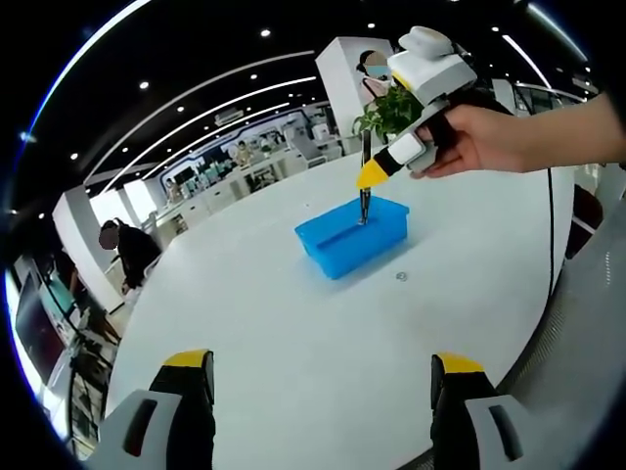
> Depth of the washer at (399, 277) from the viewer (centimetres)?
About 27.3 centimetres.
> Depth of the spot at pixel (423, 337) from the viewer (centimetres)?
About 19.2 centimetres.
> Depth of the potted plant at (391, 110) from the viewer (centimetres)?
About 54.8 centimetres.
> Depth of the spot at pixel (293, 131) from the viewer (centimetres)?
About 266.8 centimetres.
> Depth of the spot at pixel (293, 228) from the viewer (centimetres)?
About 50.0 centimetres.
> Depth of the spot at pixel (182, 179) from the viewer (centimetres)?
About 363.5 centimetres.
